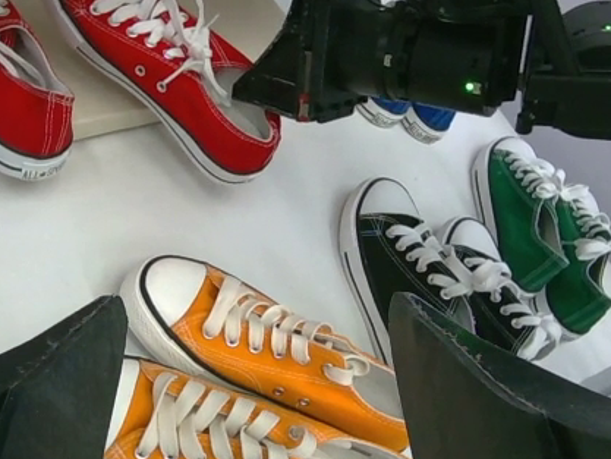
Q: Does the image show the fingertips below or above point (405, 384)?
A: Above.
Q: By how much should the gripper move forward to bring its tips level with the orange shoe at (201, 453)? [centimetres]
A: 4 cm.
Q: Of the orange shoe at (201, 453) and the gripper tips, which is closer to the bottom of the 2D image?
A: The orange shoe at (201, 453).
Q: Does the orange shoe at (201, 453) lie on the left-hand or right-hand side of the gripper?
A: Left.
